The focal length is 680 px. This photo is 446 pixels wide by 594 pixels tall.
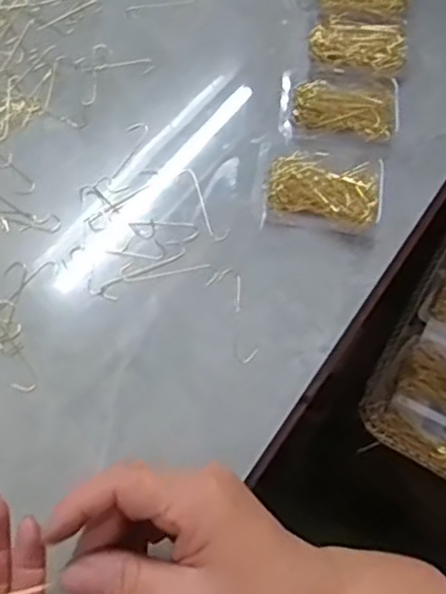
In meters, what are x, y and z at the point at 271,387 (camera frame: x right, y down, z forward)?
(0.029, 0.053, 0.418)

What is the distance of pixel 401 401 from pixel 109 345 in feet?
0.995

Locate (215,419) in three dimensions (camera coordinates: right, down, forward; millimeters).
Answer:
(-5, 70, 404)

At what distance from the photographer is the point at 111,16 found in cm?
55.3

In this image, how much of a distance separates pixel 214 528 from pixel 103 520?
0.056m

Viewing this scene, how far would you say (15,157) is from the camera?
48.6 centimetres

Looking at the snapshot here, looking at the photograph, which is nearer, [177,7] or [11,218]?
[11,218]

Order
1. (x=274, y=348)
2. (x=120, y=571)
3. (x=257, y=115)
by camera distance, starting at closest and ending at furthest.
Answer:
(x=120, y=571) → (x=274, y=348) → (x=257, y=115)

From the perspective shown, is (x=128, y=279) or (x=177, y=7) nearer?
(x=128, y=279)

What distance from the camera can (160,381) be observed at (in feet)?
1.364

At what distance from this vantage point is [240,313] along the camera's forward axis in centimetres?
43.6

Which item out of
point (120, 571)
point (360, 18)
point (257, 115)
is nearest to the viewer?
point (120, 571)

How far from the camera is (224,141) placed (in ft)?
1.618

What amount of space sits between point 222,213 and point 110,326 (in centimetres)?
10.9

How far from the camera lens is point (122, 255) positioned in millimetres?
455

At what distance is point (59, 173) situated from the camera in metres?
0.481

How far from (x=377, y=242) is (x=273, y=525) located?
0.213m

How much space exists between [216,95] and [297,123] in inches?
2.58

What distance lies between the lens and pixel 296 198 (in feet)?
1.518

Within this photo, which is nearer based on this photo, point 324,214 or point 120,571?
point 120,571

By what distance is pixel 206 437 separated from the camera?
1.304 ft

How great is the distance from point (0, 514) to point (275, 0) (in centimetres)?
45.9

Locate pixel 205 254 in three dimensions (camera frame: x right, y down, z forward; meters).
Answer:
(-0.012, -0.029, 0.454)
